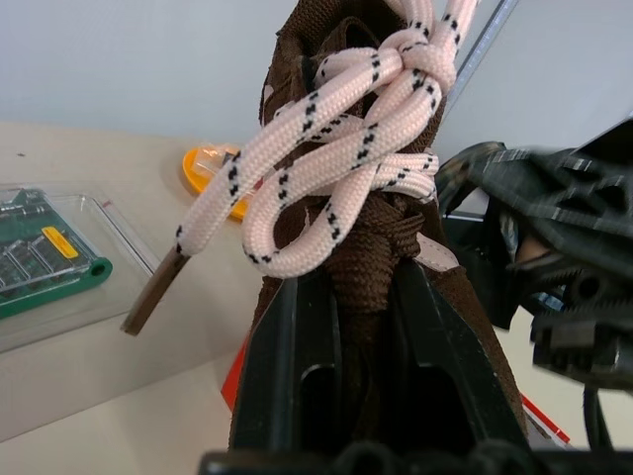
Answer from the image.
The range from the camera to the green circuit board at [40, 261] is 289 millimeters.
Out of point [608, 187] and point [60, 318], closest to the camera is point [608, 187].
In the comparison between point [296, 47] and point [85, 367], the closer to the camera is point [296, 47].
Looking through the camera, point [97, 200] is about 402 millimeters away.
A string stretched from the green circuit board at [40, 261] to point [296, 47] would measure 283 millimeters.
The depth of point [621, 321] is 100 millimeters.
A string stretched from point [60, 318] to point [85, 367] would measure 45 millimeters.
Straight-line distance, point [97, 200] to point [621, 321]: 434 millimeters.
